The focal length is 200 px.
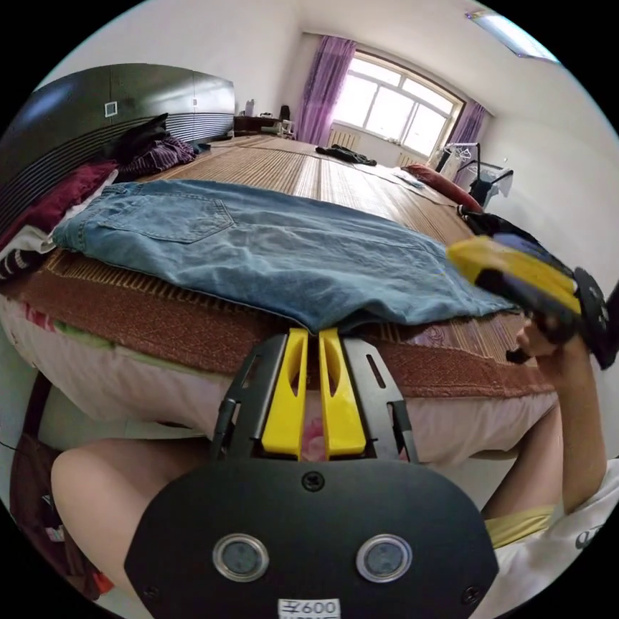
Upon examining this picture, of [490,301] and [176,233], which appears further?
[490,301]

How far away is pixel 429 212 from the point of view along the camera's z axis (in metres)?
1.223

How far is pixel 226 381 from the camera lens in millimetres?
269

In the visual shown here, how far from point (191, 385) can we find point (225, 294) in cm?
15.8

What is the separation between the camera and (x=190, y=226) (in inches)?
16.39

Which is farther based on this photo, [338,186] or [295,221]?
[338,186]

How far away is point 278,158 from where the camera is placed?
1212 millimetres

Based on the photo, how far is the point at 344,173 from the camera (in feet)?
4.179

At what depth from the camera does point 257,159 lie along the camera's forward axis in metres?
1.114

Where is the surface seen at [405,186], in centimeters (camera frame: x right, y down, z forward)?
(90.8, -119.8, 163.8)

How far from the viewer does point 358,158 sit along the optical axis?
201.4 centimetres

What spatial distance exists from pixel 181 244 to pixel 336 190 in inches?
32.74

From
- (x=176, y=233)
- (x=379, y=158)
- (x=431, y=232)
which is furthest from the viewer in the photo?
(x=379, y=158)

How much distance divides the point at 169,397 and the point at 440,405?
48.0 cm

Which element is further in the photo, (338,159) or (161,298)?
(338,159)

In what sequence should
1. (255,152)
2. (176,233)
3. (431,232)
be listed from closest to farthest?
1. (176,233)
2. (431,232)
3. (255,152)

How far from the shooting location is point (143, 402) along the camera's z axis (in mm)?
247

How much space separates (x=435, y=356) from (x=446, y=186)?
280.9 centimetres

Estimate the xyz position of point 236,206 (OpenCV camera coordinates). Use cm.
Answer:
(-20.2, -29.0, 50.9)

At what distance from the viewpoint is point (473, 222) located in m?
1.284

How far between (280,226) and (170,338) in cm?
33.3

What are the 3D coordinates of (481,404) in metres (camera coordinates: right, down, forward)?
(0.393, 0.204, 0.325)

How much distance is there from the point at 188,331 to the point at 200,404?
0.116 m
